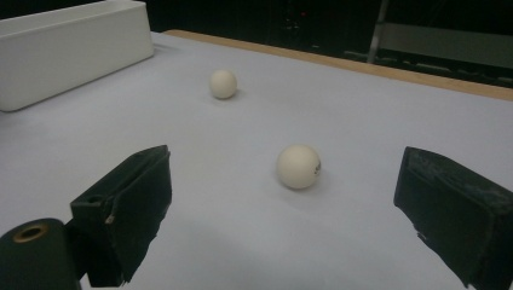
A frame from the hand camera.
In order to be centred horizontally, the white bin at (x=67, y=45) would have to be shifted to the right.
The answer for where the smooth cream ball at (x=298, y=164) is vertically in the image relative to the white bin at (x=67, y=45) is down.
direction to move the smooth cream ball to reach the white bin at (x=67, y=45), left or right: left
